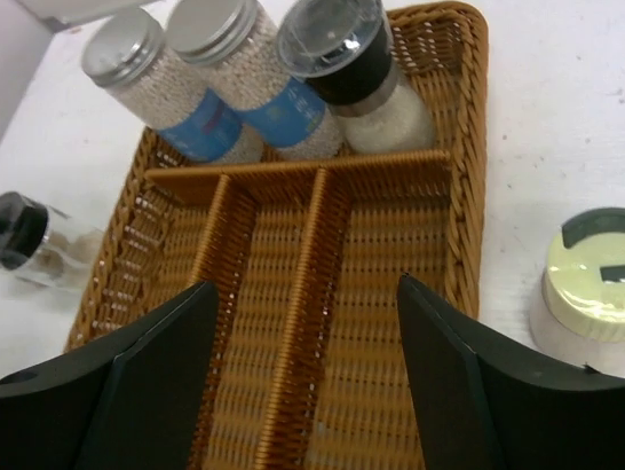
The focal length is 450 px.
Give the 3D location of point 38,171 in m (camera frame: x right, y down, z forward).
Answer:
(-0.355, -0.082, 0.583)

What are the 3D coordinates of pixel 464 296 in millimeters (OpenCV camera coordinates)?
(78, 31, 229)

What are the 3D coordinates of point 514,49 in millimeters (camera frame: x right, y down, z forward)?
(158, -144, 344)

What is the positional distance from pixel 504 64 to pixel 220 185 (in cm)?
23.8

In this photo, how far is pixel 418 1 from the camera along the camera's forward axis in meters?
0.41

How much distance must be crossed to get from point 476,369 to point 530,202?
0.25 metres

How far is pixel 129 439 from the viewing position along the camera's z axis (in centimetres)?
8.4

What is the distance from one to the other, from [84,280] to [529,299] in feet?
1.21

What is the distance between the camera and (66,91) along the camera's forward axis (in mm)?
637

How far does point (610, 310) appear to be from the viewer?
0.529ft

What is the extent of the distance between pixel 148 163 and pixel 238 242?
0.381ft

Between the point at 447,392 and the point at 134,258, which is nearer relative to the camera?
the point at 447,392

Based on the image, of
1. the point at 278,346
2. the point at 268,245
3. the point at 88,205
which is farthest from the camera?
the point at 88,205

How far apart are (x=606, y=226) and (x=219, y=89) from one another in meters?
0.23

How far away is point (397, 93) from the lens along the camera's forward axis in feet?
0.90

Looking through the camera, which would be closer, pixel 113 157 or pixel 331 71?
pixel 331 71

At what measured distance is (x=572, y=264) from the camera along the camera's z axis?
173 mm

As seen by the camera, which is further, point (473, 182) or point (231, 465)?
point (231, 465)

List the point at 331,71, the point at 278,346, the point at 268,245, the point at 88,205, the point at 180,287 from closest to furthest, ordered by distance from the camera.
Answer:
the point at 331,71 < the point at 278,346 < the point at 268,245 < the point at 180,287 < the point at 88,205

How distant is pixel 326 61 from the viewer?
22.9 cm

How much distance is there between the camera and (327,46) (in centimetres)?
23.1

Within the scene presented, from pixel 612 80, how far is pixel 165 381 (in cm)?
34.1

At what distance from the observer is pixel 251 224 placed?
1.225 feet
